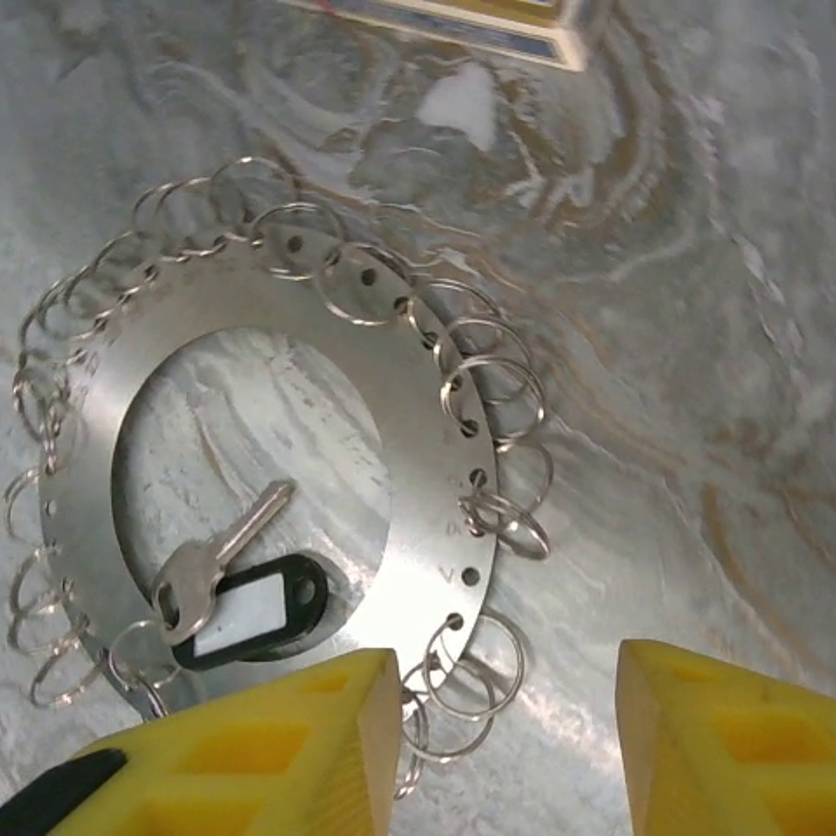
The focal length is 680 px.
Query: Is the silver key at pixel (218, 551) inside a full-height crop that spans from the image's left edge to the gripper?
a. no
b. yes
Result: b.
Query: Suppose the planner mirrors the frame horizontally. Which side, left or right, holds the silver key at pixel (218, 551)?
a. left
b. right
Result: b.
